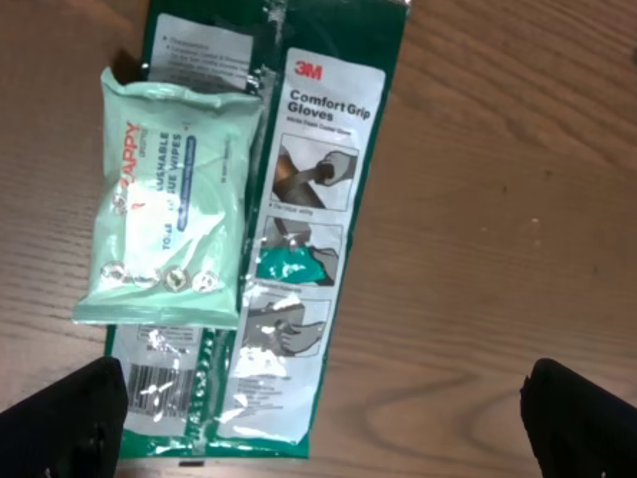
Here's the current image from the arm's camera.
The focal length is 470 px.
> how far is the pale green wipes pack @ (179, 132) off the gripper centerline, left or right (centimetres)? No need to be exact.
Left by 7 cm
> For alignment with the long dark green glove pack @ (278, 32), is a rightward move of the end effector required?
No
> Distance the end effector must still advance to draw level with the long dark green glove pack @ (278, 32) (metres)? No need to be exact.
0.20 m
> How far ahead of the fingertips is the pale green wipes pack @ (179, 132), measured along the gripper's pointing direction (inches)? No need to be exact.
6 in
